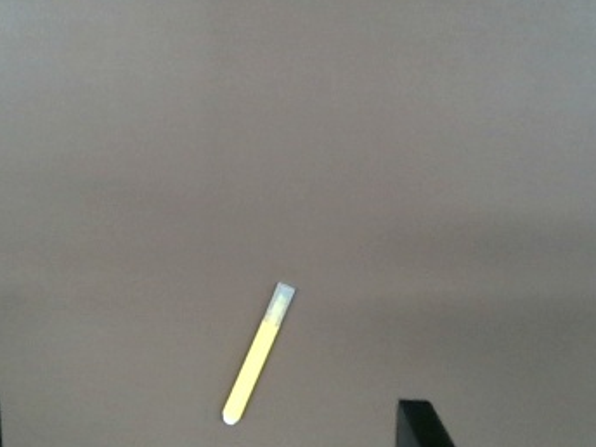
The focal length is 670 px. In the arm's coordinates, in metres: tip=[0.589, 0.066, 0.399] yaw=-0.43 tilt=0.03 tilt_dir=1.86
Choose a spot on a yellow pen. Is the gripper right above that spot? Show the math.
Yellow pen: at (283, 295)
Where the gripper would land: (241, 198)
Error right in the image ~ 0.034 m
Error up in the image ~ -0.083 m
Image right, in the arm's axes = (cos(yaw), sin(yaw)) = (cos(-0.43), sin(-0.43)) = (0.909, -0.417)
Image up, in the arm's axes = (-sin(yaw), cos(yaw)) = (0.417, 0.909)
Move = error right * image right + error up * image up = 0.034 * (0.909, -0.417) + (-0.083) * (0.417, 0.909) = (-0.004, -0.090) m
Target = tip + move = (0.589, 0.066) + (-0.004, -0.090) = (0.585, -0.024) m
Distance to move = sqrt((-0.004)**2 + (-0.090)**2) = 0.090 m
Lined up (within 0.02 m)? 0.090 >= 0.02, so no
